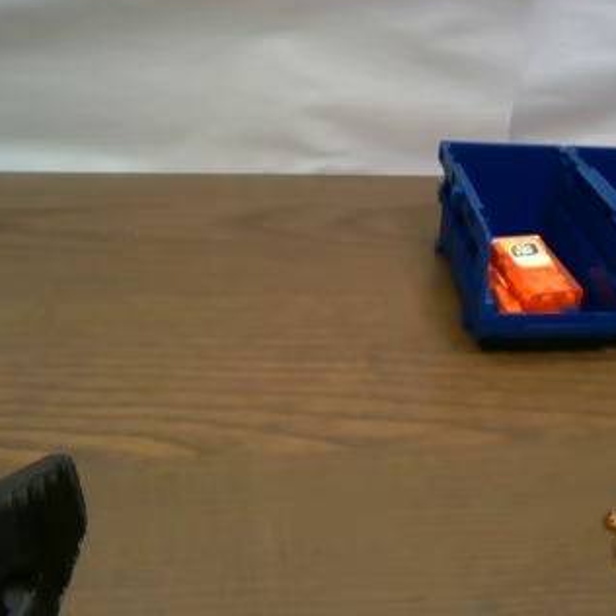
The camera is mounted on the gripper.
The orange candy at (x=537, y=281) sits 389 millimetres from the camera.
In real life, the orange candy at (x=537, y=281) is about 62 millimetres long.
